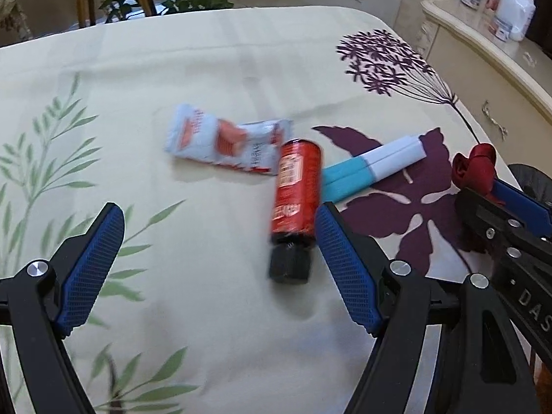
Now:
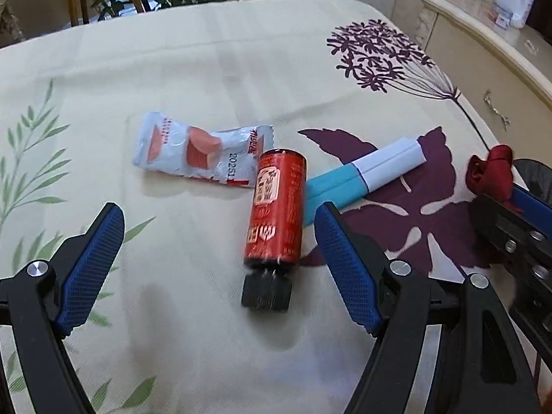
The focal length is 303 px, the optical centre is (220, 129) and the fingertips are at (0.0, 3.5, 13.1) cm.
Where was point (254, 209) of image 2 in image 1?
[278, 191]
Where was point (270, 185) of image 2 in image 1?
[292, 170]
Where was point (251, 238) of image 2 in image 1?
[276, 216]
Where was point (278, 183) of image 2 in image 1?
[300, 168]
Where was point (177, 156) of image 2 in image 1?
[206, 144]
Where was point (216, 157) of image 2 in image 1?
[243, 146]
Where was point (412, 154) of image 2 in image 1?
[413, 150]
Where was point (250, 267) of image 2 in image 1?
[274, 242]
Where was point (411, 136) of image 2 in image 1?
[412, 135]
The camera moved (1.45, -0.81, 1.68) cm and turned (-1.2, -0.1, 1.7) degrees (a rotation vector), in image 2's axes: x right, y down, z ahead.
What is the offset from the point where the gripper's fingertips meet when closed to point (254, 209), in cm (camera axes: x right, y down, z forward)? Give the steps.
Same point in image 1: (278, 191)
Lens distortion: small
Corrected for the turn = (278, 191) rotated by (1.2, 0.1, -1.7) degrees = (280, 183)
Disparity in x = 280 - 254 = 26 px
Pixels from centre = 280 - 220 = 60 px
Depth = (focal length * move right - pixels from centre * move ahead) / disparity = (303 * 1.45 - 60 * 1.68) / 26 = (439.35 - 100.8) / 26 = 338.55 / 26 = 13.0 cm
Right of the camera = (x - centre x) * depth / focal length = (254 - 220) * 13.0 / 303 = 1.5 cm
Down from the camera = (y - centre y) * depth / focal length = (209 - 129) * 13.0 / 303 = 3.4 cm
From the fingertips = (right, down, depth) - fingertips = (1.5, 3.4, 13.0) - (0.0, 3.5, 13.1) = (1.5, -0.1, -0.1) cm
Between the fingers? yes
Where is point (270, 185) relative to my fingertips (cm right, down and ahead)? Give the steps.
Same point in image 1: (292, 170)
Lens distortion: small
Corrected for the turn = (292, 170) rotated by (1.2, 0.1, -1.7) degrees = (293, 161)
Disparity in y = 161 - 185 = -24 px
Pixels from centre = 161 - 129 = 32 px
Depth = (focal length * move down - pixels from centre * move ahead) / disparity = (303 * (-0.81) - 32 * 1.68) / (-24) = (-245.43 - 53.76) / (-24) = -299.19 / (-24) = 12.5 cm
Right of the camera = (x - centre x) * depth / focal length = (270 - 220) * 12.5 / 303 = 2.1 cm
Down from the camera = (y - centre y) * depth / focal length = (185 - 129) * 12.5 / 303 = 2.3 cm
From the fingertips = (right, down, depth) - fingertips = (2.1, 2.3, 12.5) - (0.0, 3.5, 13.1) = (2.1, -1.2, -0.6) cm
Between the fingers? maybe
